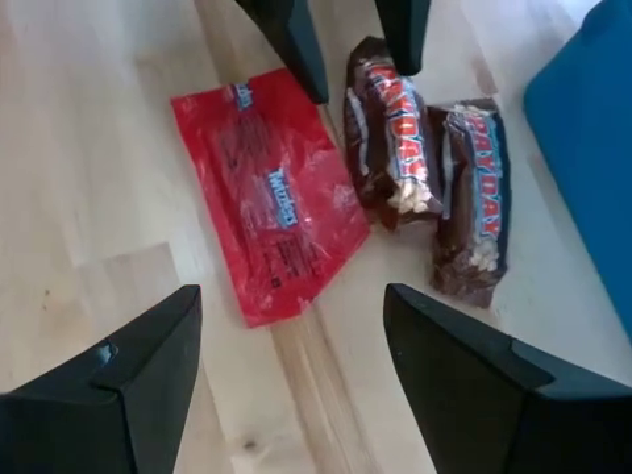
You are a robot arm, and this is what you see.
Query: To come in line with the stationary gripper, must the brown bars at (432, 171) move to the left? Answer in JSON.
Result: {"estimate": true}
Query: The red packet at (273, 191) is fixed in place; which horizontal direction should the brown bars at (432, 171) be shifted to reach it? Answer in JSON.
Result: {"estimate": "left"}
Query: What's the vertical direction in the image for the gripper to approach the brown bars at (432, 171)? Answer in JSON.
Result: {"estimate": "up"}
